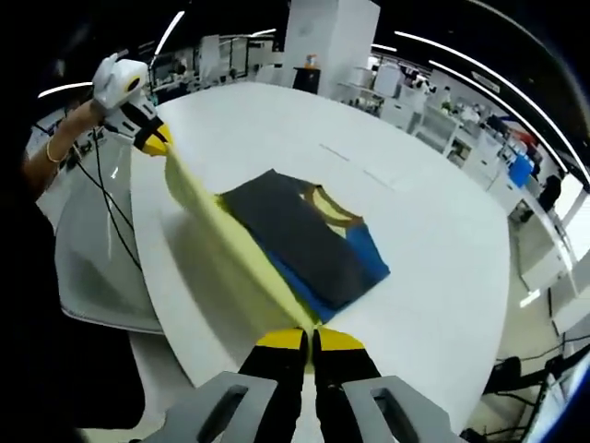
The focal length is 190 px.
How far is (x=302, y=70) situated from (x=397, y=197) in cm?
266.0

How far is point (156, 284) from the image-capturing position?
244 mm

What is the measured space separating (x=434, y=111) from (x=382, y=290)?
2.222 meters

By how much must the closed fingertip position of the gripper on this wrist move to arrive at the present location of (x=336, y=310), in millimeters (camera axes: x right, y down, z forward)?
(32, 47, 131)

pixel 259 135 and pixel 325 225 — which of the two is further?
pixel 259 135

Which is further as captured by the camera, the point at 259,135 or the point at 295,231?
the point at 259,135

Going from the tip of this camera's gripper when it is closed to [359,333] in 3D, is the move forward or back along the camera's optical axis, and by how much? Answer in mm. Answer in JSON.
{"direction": "forward", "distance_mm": 118}

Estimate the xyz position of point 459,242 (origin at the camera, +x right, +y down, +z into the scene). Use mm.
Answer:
(391, 13, 388)

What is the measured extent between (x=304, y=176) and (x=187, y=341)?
1.340 feet

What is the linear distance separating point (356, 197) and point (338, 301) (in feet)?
0.832

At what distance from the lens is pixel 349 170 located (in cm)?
49.4

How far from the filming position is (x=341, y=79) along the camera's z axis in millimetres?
2150

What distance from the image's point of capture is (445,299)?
289 mm

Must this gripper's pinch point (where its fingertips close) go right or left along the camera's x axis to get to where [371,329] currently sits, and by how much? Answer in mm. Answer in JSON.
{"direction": "right", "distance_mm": 83}

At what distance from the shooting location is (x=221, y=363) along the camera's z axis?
0.197m

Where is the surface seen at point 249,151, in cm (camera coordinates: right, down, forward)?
(-16.2, -24.2, 50.0)

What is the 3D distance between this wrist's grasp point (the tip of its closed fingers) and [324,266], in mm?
172

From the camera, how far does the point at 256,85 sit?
128.6 centimetres

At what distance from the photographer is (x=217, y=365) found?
0.194m

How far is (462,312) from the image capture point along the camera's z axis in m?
0.272

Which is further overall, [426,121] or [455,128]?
[426,121]

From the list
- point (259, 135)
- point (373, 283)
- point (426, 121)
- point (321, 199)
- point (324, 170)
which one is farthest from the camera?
point (426, 121)

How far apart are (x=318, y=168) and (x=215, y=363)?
467 mm

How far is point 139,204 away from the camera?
1.121 feet

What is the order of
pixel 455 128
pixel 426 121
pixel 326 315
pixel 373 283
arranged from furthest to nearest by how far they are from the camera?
1. pixel 426 121
2. pixel 455 128
3. pixel 373 283
4. pixel 326 315

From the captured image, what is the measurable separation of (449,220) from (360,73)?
2511 mm

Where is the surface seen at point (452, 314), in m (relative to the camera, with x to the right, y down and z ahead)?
(0.272, 0.144, 0.270)
